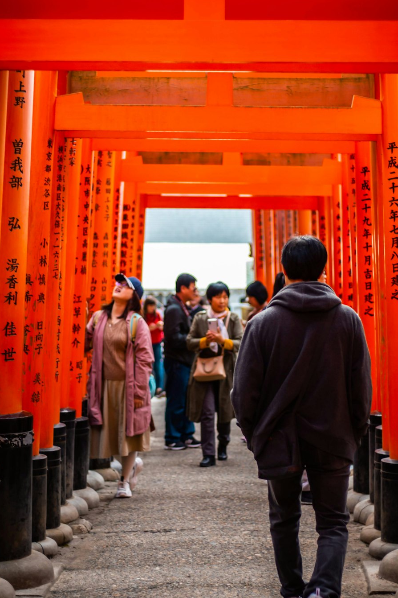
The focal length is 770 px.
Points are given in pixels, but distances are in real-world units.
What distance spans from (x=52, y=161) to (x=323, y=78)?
2823mm

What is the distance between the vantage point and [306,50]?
355 cm

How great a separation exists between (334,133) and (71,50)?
9.16 ft

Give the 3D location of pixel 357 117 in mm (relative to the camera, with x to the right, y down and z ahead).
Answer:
(1160, -1324, 5633)

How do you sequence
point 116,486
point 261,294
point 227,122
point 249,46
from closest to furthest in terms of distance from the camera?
point 249,46, point 227,122, point 116,486, point 261,294

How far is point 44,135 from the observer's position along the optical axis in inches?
214

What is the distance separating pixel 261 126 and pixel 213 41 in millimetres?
2341

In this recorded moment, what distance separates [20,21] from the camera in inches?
140

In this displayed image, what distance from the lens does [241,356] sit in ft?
11.5

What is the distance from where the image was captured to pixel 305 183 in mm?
9479

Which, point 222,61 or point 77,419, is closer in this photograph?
point 222,61

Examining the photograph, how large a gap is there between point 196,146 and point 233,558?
3.79m

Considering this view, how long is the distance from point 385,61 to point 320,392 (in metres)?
1.56

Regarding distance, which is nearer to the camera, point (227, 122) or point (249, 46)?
point (249, 46)

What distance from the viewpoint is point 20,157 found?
449 centimetres

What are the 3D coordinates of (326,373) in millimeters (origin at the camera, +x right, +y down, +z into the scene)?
(559, 327, 3387)

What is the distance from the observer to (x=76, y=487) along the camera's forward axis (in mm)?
6574

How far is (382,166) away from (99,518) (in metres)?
3.43

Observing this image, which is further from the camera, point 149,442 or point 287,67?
point 149,442

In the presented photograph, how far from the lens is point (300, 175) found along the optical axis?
30.9 ft

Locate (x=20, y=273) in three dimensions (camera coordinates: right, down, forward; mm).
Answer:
(-1040, -151, 4530)

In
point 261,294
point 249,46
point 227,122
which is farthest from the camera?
point 261,294

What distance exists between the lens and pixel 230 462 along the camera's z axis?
27.9ft
